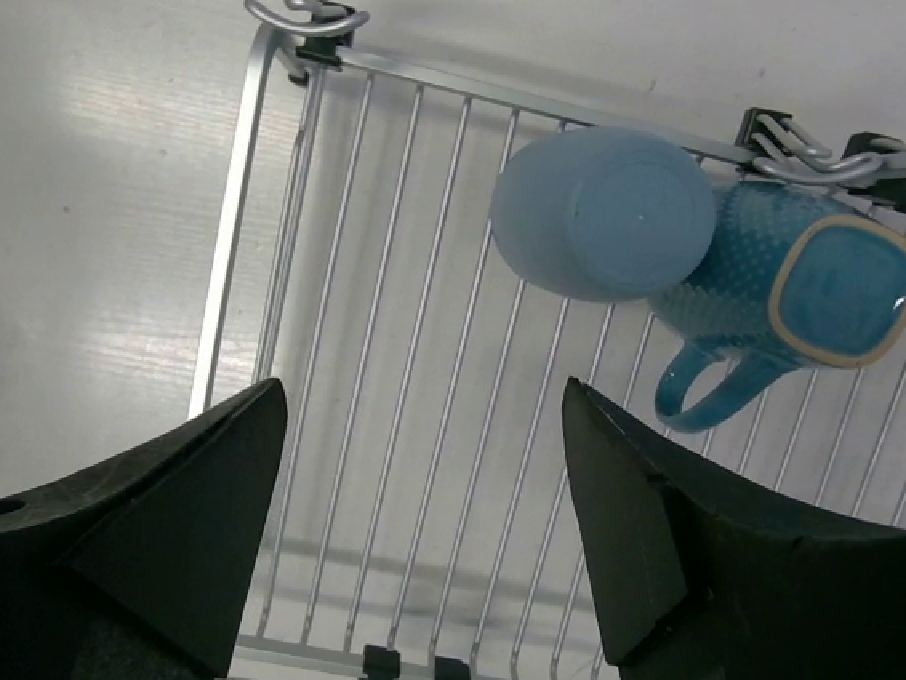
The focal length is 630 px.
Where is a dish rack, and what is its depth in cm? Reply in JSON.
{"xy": [421, 538], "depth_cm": 38.8}
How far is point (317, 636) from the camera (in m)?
0.398
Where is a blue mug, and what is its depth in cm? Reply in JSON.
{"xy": [802, 282], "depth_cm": 21.5}
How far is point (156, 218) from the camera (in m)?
0.351
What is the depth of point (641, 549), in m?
0.090
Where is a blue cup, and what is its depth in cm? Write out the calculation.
Pixel: (602, 210)
Opposite edges: (603, 128), (603, 301)
Size in the image = 301 - 128 = 173 px
Physical size ≈ 6.1 cm
Depth = focal length * physical size / size in the image = 630 * 6.1 / 173 = 22.2 cm
